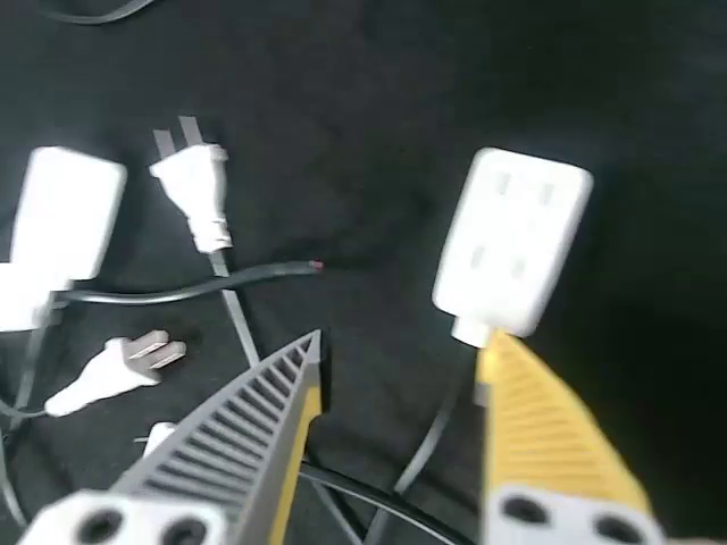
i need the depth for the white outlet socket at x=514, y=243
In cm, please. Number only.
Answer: 15.6
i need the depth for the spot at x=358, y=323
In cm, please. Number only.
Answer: 17.5
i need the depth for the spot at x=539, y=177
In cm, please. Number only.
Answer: 15.4
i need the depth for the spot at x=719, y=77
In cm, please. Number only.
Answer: 14.1
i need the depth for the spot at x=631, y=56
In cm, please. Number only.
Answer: 14.8
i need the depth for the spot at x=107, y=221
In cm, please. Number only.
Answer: 20.8
